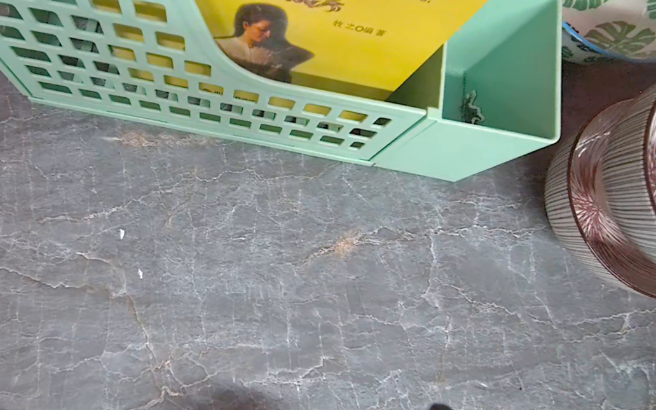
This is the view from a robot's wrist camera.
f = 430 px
The camera sees the point at x=578, y=306 at a depth of 353 mm.
Measured in 3D, the distance from the point at x=578, y=306 to the point at x=330, y=0 is 275 mm.
Of the point at x=92, y=149 and the point at x=330, y=0, the one nearer the lens is the point at x=330, y=0.
Straight-line distance, the point at x=373, y=381 to the point at x=92, y=149: 242 mm.
Measured point to point, the point at x=178, y=266 and the point at x=240, y=179 are 72 mm apart.
Between the point at x=178, y=266 and the point at x=539, y=349, the one that comes first in depth is the point at x=178, y=266.
The point at x=240, y=179 has a depth from the camera of 301 mm.
